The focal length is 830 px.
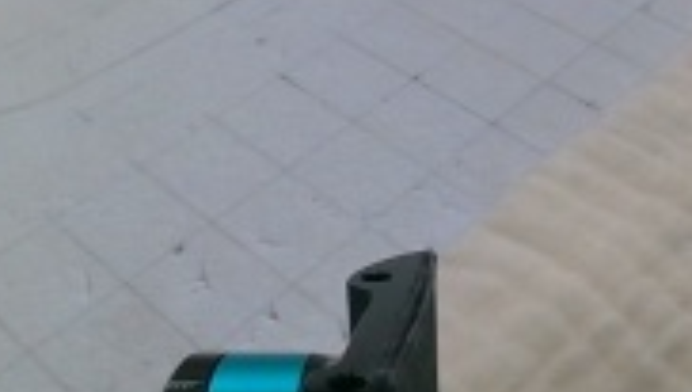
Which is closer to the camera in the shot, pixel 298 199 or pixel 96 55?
pixel 298 199

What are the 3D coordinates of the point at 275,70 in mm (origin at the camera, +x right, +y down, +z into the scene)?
(-15, -29, 202)

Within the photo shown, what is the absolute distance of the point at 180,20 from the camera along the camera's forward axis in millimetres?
220

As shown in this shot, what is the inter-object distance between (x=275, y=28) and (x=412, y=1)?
35mm

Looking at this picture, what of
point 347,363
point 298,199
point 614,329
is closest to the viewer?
point 347,363

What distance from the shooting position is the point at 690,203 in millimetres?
132

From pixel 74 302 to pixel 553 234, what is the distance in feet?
0.288

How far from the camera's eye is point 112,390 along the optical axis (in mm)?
146

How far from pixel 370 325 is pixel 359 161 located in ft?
0.325

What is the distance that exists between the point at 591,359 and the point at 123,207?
0.104m

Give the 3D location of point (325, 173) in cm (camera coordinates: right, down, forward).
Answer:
(-0.4, -0.4, 17.7)

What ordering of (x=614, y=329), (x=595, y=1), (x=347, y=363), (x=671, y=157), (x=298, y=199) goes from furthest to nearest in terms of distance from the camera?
(x=595, y=1) → (x=298, y=199) → (x=671, y=157) → (x=614, y=329) → (x=347, y=363)

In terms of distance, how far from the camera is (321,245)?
0.537 feet

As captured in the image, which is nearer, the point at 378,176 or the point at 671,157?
the point at 671,157

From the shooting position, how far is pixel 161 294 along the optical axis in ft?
0.523

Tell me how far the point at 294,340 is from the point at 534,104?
79 mm

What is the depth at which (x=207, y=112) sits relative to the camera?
0.194 m

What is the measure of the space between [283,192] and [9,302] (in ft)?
0.175

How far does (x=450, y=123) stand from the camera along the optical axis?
7.26 inches

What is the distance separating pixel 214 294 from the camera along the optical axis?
0.158 metres

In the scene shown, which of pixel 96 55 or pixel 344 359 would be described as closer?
pixel 344 359

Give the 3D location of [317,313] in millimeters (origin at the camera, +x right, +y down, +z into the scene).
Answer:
(-5, 21, 152)

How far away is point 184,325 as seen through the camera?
15.4 centimetres
